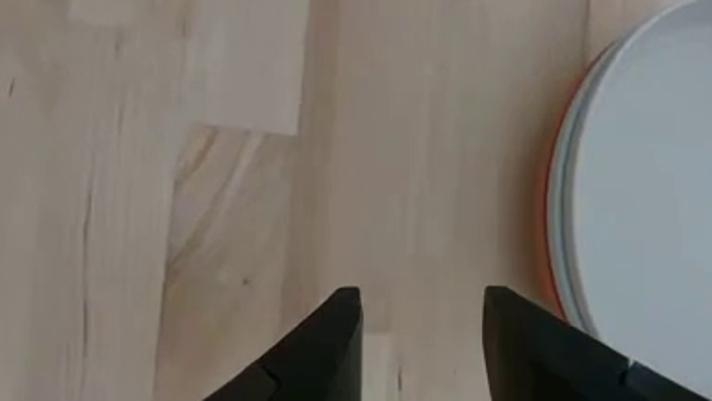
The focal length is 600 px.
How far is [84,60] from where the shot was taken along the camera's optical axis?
0.231 m

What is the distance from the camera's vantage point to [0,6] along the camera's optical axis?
0.740 ft

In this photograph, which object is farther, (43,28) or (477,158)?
(477,158)

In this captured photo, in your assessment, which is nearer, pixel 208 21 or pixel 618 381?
pixel 618 381

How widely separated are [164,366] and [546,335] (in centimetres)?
17.8

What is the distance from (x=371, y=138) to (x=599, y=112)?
0.099m

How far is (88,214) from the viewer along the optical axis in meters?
0.225

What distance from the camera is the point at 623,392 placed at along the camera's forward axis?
2.62 inches

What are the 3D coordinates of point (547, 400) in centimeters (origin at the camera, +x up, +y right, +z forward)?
(-2.6, 2.5, 7.8)

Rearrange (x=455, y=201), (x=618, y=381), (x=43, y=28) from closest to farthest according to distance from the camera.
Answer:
(x=618, y=381) < (x=43, y=28) < (x=455, y=201)

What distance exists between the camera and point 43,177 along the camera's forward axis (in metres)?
0.223

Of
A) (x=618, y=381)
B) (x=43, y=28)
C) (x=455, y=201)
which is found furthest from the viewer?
(x=455, y=201)

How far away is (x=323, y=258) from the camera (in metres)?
0.245

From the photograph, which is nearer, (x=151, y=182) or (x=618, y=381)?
(x=618, y=381)

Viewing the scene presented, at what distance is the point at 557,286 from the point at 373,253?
75 mm

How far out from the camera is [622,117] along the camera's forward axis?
263 mm

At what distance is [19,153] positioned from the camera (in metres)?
0.222

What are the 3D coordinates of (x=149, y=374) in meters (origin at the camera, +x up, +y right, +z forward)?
(-0.064, -0.076, 0.224)

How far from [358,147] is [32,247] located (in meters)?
0.129

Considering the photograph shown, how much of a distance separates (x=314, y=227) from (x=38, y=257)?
0.102 m

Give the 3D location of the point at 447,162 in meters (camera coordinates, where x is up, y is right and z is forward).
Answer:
(0.017, 0.041, 0.264)

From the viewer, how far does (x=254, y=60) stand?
248 mm

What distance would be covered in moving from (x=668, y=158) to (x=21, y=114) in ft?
0.899
